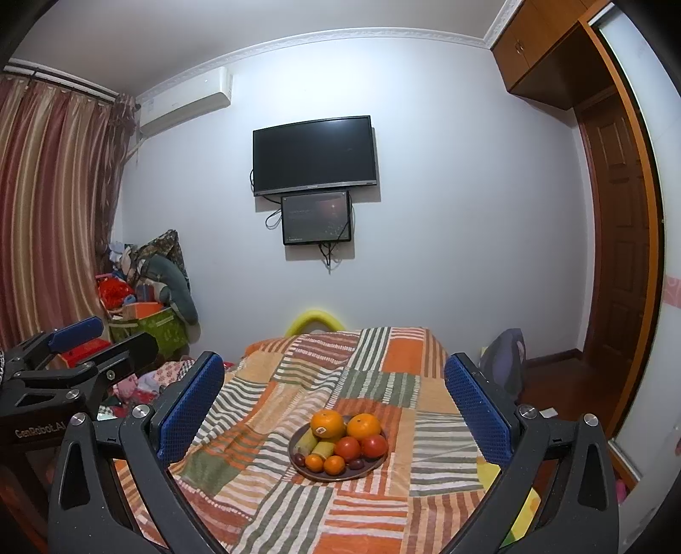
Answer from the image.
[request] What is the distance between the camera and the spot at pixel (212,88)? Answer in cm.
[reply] 131.2 cm.
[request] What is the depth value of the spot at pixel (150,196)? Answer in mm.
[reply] That's 1630 mm.
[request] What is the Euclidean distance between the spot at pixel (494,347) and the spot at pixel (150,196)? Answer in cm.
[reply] Somewhere around 267.1 cm.
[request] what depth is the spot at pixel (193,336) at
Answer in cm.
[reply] Around 176.1 cm.
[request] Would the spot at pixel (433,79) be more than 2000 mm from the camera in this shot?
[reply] nope
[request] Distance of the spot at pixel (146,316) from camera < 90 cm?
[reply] nope
